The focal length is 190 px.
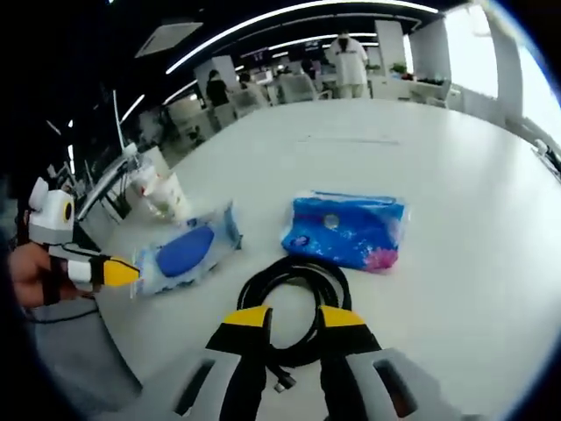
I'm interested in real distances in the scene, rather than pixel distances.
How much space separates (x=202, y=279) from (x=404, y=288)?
232 millimetres

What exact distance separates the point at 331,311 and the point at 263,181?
11.28 inches

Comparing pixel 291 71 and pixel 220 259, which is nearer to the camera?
pixel 220 259

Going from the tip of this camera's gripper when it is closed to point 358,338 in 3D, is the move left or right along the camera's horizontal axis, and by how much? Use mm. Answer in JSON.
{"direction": "right", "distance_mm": 19}

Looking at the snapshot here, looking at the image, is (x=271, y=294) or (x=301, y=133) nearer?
(x=271, y=294)

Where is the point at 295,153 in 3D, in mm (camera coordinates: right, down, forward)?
(16, -147, 399)

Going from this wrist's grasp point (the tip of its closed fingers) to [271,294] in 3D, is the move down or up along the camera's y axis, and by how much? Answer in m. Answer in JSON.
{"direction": "down", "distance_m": 0.022}

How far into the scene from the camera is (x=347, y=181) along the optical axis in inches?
11.11

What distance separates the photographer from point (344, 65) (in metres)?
1.758

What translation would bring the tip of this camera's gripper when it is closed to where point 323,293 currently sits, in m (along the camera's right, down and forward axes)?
(0.021, 0.013, 0.031)

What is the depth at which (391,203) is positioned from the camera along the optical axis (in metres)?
0.185

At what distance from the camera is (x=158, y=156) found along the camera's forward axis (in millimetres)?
1508

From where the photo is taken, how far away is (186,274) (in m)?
0.212

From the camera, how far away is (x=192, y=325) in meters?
0.165

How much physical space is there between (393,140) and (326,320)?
1.405ft

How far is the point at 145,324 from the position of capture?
168mm

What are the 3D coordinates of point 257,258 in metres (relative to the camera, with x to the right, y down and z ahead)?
(-0.038, 0.048, 0.217)

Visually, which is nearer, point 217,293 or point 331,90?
point 217,293

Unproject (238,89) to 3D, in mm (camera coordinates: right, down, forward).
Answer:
(-749, -1937, 2237)

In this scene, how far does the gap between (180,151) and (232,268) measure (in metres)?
4.325

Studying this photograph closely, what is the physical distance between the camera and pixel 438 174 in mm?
247

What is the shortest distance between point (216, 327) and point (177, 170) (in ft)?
1.907

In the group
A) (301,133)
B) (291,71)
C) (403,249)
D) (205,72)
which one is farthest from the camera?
(205,72)

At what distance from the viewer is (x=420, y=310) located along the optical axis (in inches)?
4.94

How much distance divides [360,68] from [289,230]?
8.879 ft

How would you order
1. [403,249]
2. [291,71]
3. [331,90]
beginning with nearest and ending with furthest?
1. [403,249]
2. [331,90]
3. [291,71]

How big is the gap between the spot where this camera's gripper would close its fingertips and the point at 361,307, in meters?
0.065
